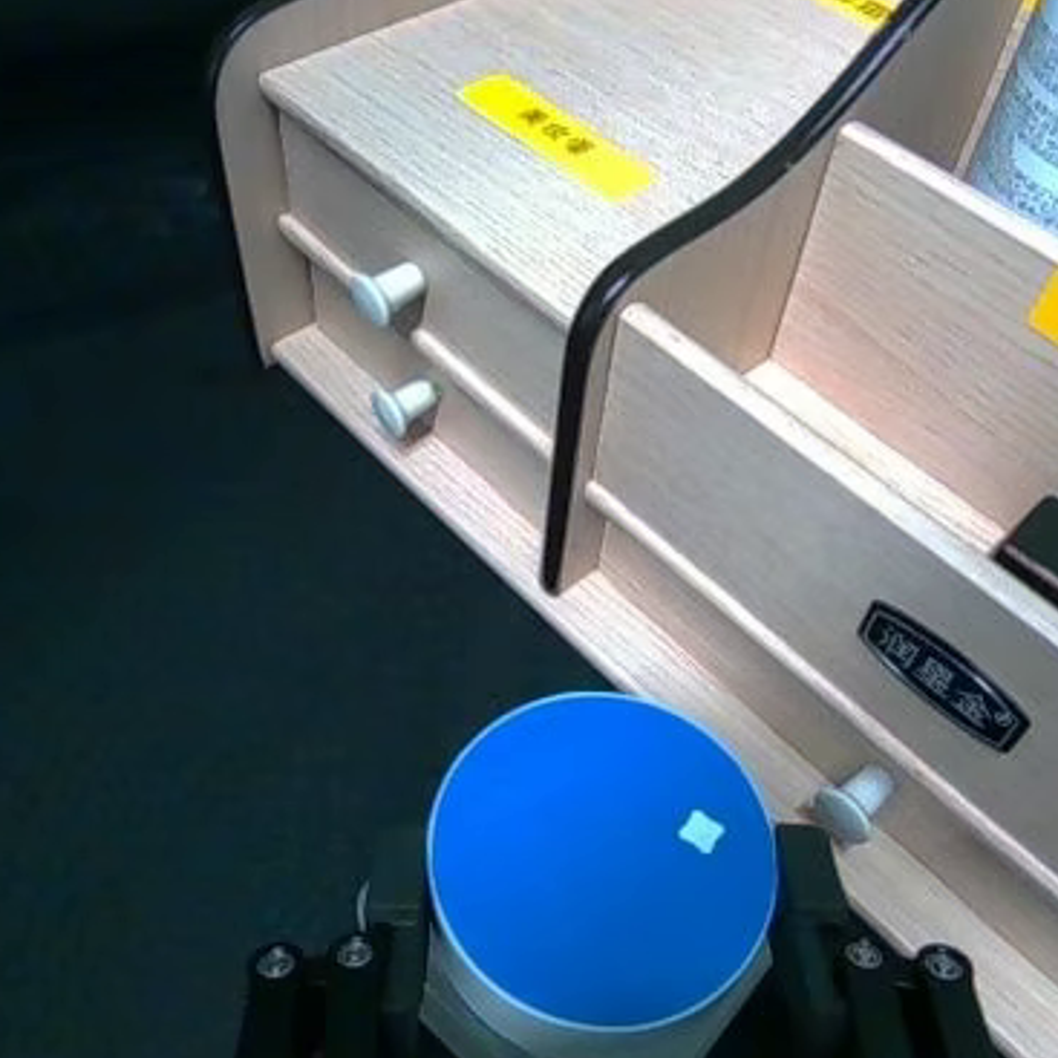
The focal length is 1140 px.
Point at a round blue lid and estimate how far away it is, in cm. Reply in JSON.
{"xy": [598, 831], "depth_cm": 15.9}
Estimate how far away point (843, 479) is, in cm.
17.6
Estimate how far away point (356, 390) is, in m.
0.296
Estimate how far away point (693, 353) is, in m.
0.192
